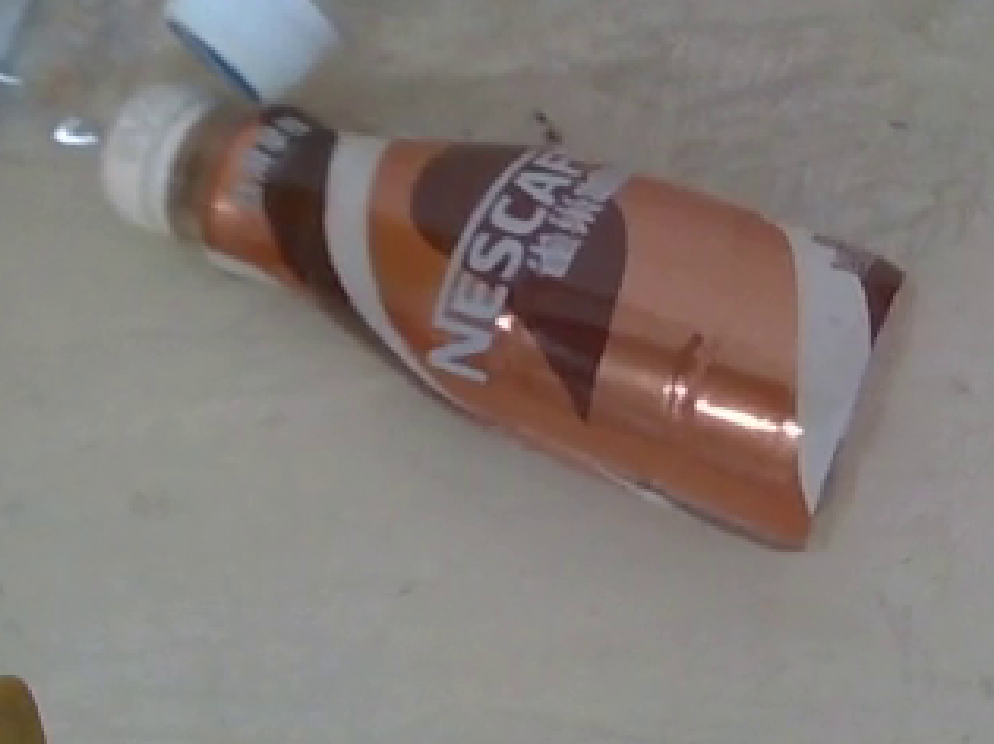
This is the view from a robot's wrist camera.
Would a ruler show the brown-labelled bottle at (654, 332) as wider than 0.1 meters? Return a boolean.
false
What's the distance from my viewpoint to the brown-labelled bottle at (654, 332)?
21.2 centimeters
